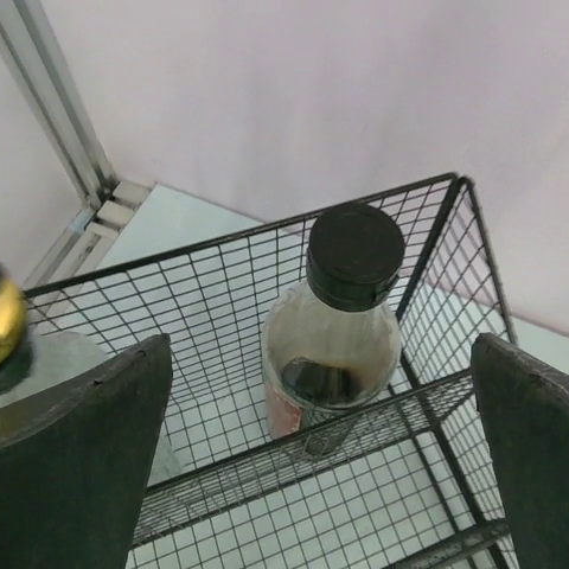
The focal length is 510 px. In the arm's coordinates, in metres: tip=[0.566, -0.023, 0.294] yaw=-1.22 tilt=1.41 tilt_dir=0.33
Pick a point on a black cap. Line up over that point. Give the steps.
Black cap: at (355, 236)
Going straight down, the gripper lands at: (306, 431)
Gap right in the picture ≈ 0.012 m
Gap up in the picture ≈ 0.037 m
Picture right, in the arm's axes = (cos(yaw), sin(yaw)) = (cos(-1.22), sin(-1.22)) = (0.344, -0.939)
Picture up, in the arm's axes = (-sin(yaw), cos(yaw)) = (0.939, 0.344)
Move = gap right · picture right + gap up · picture up = 0.012 · (0.344, -0.939) + 0.037 · (0.939, 0.344) = (0.039, 0.001) m
Goal = tip + move = (0.566, -0.023) + (0.039, 0.001) = (0.605, -0.022) m
Length of the move = √(0.039² + 0.001²) = 0.039 m
Lined up to begin with (within 0.02 m)? 0.039 ≥ 0.02, so no
